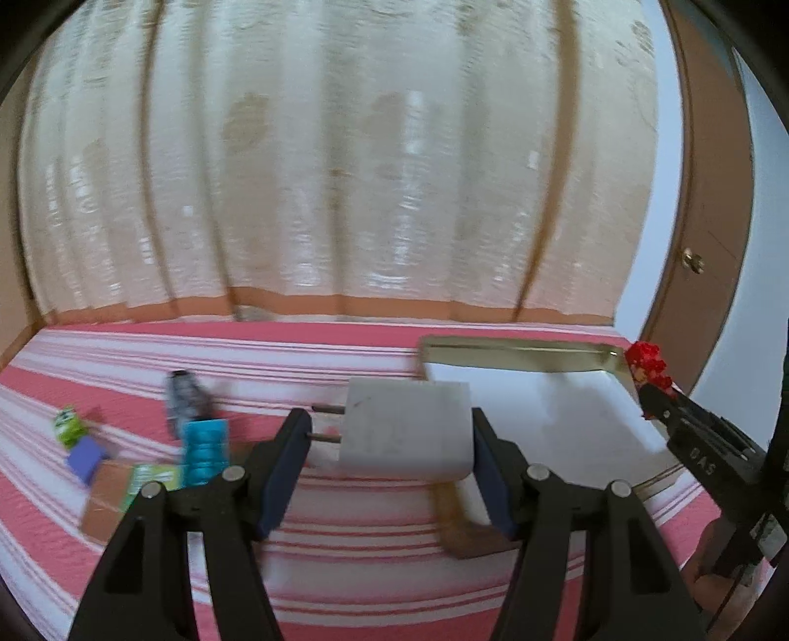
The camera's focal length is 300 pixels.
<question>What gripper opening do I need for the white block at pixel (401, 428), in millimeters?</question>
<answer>About 45 mm.</answer>
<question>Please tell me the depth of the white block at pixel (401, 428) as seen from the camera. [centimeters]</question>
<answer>Estimated at 10.0 cm.</answer>
